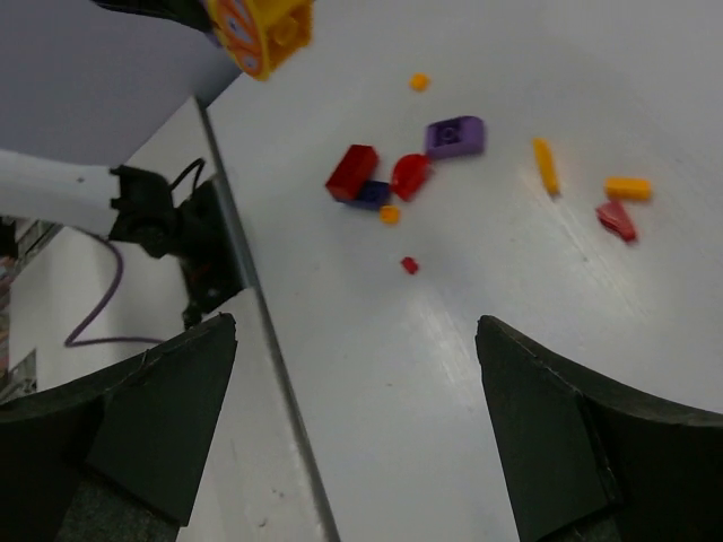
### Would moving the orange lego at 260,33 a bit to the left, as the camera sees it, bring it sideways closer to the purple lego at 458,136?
no

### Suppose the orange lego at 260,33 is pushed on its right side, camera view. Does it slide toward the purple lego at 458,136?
no

